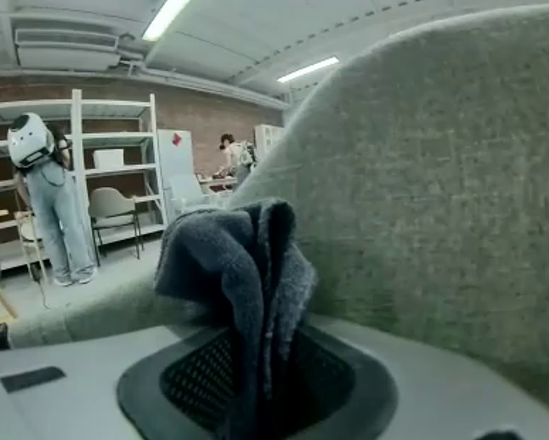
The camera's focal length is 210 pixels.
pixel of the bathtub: no bathtub in this image
cloth position in the image: column 241, row 276
farther target (the spot at pixel column 126, row 110, the spot at pixel column 222, row 7): spot at pixel column 126, row 110
